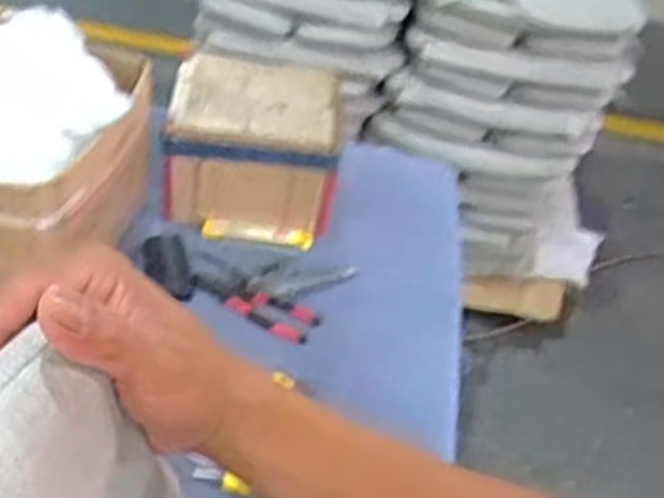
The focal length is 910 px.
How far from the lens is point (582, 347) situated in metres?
2.243

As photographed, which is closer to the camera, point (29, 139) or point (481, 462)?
point (29, 139)

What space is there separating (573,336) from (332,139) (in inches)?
51.51

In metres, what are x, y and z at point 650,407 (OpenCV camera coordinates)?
(0.714, 0.365, 2.163)

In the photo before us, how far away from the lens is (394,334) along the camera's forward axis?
42.63 inches

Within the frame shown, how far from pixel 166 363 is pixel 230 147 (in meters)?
0.803

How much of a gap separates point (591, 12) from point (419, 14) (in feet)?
1.082

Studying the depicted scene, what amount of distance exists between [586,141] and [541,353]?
50.7 cm

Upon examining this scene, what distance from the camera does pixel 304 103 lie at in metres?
1.187

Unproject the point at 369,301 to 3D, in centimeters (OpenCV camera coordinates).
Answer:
(4.3, 6.3, 110.1)

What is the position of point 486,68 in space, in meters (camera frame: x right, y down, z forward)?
(0.308, -0.364, 1.985)

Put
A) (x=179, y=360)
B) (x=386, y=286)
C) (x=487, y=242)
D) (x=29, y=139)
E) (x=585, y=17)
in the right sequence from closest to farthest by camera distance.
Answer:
1. (x=179, y=360)
2. (x=29, y=139)
3. (x=386, y=286)
4. (x=585, y=17)
5. (x=487, y=242)

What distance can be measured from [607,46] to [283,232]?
1028 millimetres

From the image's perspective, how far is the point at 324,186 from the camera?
3.777 ft

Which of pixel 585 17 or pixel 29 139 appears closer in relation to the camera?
pixel 29 139

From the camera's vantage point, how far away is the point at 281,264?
3.636ft

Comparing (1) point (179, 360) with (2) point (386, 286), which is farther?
(2) point (386, 286)

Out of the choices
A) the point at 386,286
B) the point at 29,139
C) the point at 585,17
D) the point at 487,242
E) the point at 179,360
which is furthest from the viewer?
the point at 487,242

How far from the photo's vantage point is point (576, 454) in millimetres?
2002

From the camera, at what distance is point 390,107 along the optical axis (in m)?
2.057

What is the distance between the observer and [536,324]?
2.307 meters

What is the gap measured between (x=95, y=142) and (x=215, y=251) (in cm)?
25.2

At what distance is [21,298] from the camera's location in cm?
32.1
